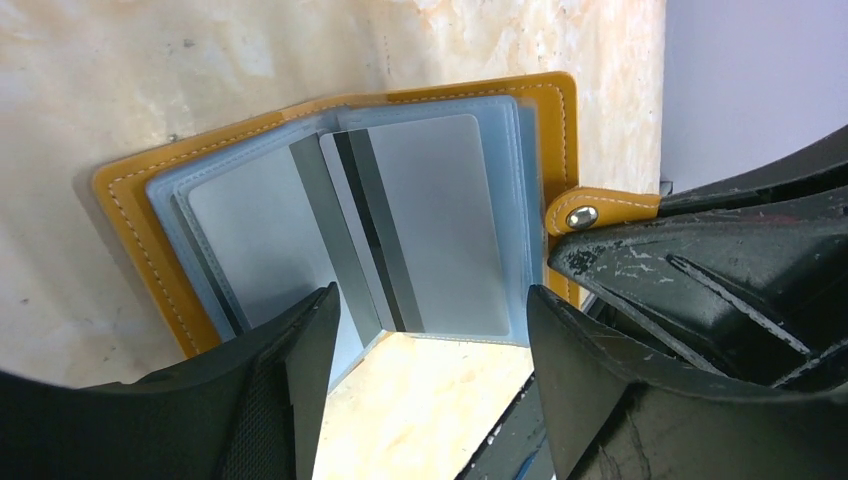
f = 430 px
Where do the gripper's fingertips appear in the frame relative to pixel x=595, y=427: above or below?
Above.
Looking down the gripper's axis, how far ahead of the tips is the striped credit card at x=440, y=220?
1.5 centimeters.
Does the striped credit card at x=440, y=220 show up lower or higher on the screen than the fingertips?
Higher.
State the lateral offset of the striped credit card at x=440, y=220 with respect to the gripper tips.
Right: 0.3 centimeters.
